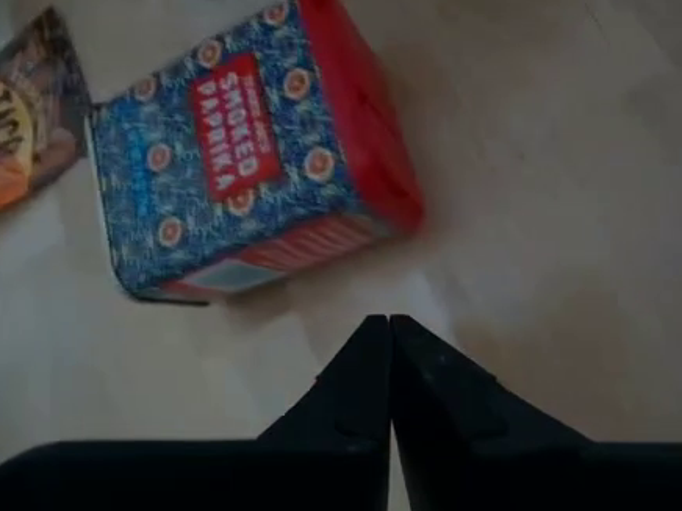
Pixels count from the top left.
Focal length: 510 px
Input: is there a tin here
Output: yes
